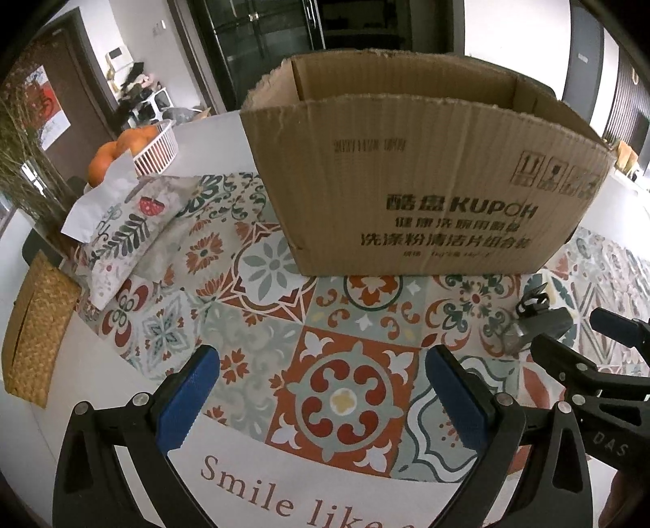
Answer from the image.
distance from the open cardboard box located at 406,183 to the tiled cloth located at 264,317: 15.3 centimeters
depth to the patterned tissue pouch located at 130,228: 24.5 centimeters
the open cardboard box located at 406,183 depth (from camera): 11.7 centimeters
camera depth of the tiled cloth located at 264,317: 20.6 centimeters
